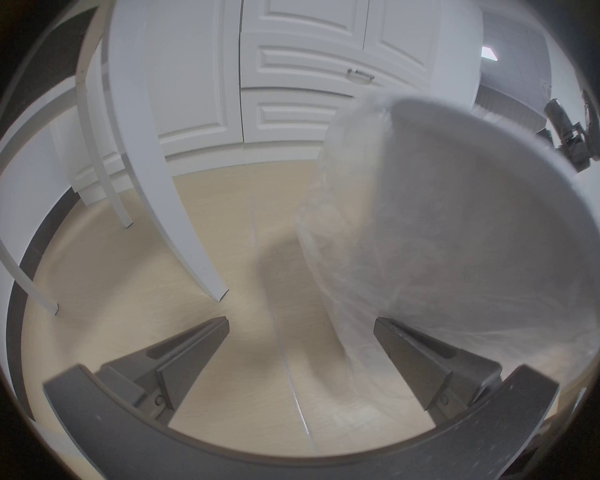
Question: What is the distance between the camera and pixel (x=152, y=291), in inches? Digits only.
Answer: 8.4

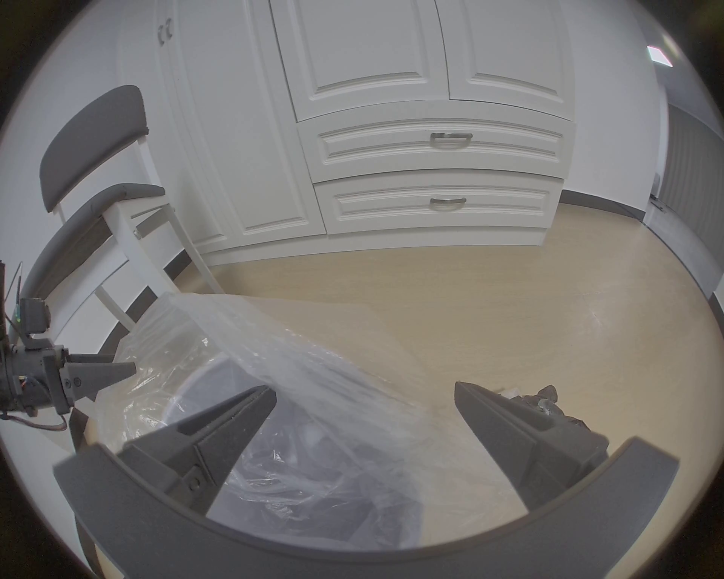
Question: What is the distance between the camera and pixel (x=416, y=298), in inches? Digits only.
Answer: 19.6

